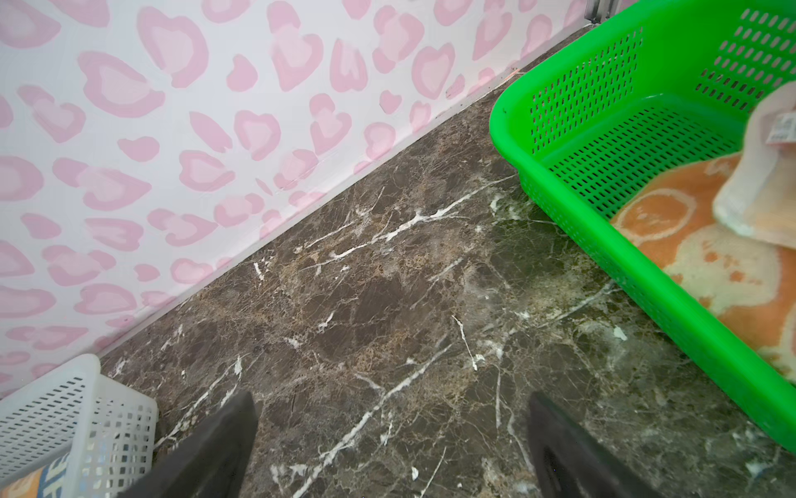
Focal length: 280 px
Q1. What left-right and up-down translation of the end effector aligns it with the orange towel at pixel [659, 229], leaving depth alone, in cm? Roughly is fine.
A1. right: 21 and up: 1

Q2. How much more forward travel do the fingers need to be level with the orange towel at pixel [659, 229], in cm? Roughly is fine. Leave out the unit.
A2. 13

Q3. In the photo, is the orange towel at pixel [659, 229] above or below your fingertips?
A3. above

